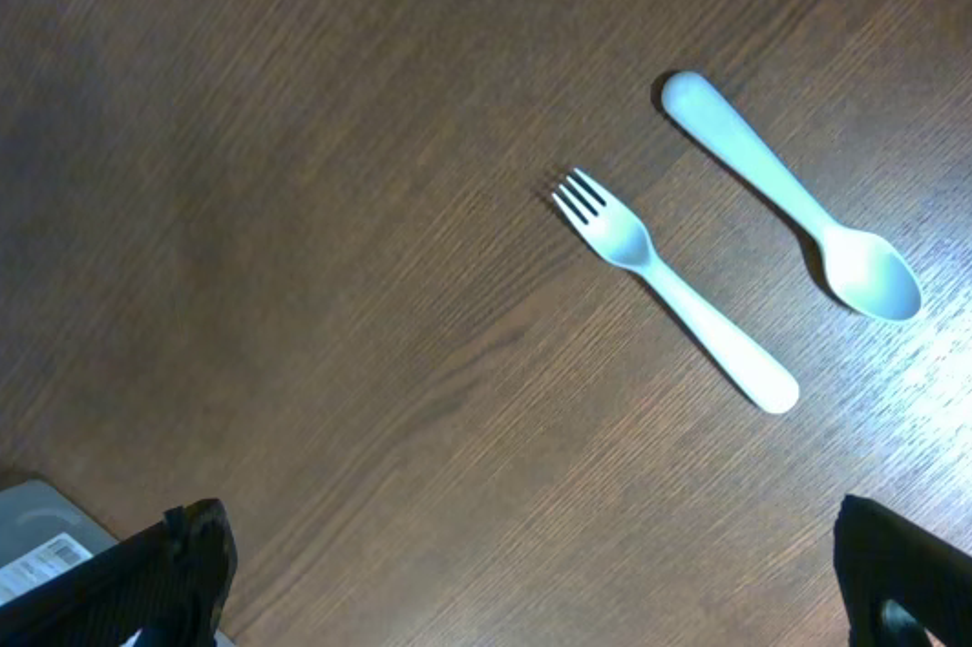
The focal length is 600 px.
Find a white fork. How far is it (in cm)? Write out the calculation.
Position in the image: (603, 220)
Edge pixels: (564, 181), (790, 407)
Span in pixels = √((790 − 564)² + (407 − 181)²) = 320 px
True span ≈ 16.0 cm
Distance from the camera = focal length × true span / span in pixels = 600 × 16.0 / 320 = 30.0 cm
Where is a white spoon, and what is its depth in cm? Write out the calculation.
Position in the image: (872, 278)
Edge pixels: (671, 77), (910, 316)
Span in pixels = √((910 − 671)² + (316 − 77)²) = 338 px
True span ≈ 16.0 cm
Distance from the camera = focal length × true span / span in pixels = 600 × 16.0 / 338 = 28.4 cm
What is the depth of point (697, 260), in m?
0.29
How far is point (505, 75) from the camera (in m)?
0.29
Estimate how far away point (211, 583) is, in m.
0.09
